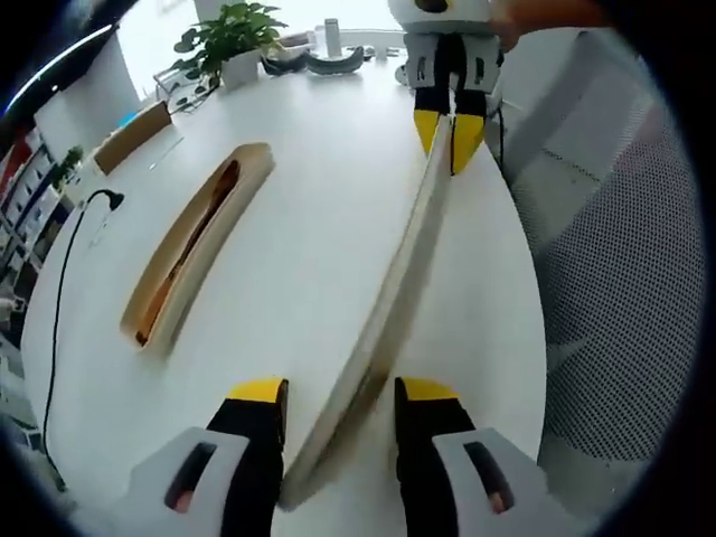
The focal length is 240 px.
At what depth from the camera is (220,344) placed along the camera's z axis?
13.7 centimetres

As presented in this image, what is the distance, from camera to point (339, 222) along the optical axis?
0.185m

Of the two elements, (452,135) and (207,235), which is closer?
(452,135)

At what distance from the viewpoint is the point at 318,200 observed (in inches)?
7.86

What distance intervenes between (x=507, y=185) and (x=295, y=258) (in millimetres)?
247

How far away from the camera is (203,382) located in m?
0.122

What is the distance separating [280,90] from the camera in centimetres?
44.6

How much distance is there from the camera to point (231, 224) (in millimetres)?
191

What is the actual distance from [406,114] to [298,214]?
0.849 feet

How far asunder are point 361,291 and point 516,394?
0.126 meters

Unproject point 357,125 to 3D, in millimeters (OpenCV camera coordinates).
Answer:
(10, -198, 281)

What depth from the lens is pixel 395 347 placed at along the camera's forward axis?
132 millimetres

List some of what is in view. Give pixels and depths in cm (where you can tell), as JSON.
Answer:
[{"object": "white round table", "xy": [302, 213], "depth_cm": 19.3}, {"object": "potted plant", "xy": [229, 34]}, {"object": "black cable", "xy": [57, 302]}]

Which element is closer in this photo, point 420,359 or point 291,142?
point 420,359

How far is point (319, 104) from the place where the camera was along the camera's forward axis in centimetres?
34.4

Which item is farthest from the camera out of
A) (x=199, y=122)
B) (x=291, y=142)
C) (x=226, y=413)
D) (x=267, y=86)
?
(x=267, y=86)

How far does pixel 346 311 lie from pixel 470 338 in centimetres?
8.1

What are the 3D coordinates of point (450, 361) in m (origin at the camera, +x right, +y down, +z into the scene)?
(0.059, 0.054, 0.124)
